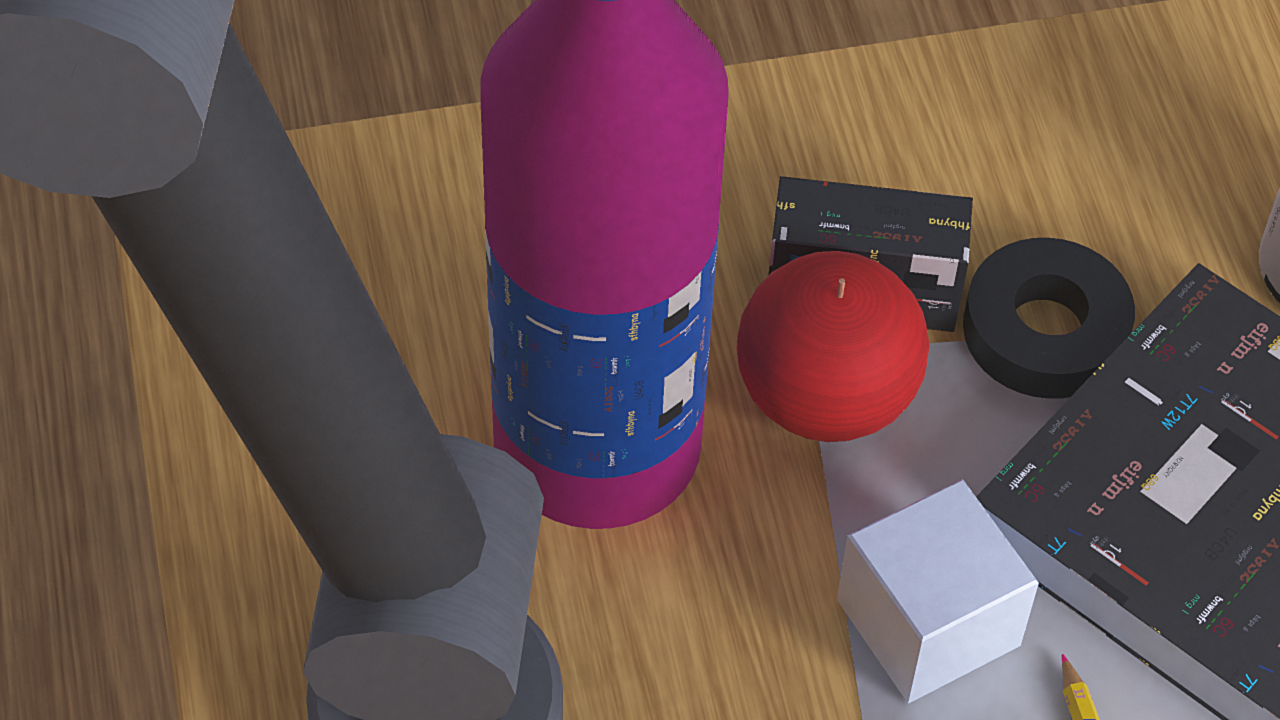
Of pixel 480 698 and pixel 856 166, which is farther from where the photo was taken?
pixel 856 166

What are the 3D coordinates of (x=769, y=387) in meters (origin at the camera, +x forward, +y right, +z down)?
(1.139, 0.053, 0.011)

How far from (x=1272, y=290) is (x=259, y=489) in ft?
1.467

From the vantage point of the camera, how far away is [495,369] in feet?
3.634

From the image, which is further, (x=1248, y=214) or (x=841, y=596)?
(x=1248, y=214)

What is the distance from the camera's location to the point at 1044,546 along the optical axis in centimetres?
112.1

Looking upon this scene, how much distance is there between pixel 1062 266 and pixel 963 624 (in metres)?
0.205

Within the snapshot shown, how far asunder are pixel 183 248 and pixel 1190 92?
634 millimetres

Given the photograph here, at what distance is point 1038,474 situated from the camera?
1140 millimetres

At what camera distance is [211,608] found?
3.706 ft

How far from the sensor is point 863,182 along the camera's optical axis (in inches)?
49.57

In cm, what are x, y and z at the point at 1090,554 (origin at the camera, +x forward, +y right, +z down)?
(112.0, 18.1, 7.8)

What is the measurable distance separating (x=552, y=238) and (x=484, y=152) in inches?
1.59

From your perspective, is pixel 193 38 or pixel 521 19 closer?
pixel 193 38

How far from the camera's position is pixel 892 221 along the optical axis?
1.181 m

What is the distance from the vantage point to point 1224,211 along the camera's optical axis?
1.255m

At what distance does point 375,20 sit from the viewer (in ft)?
7.699
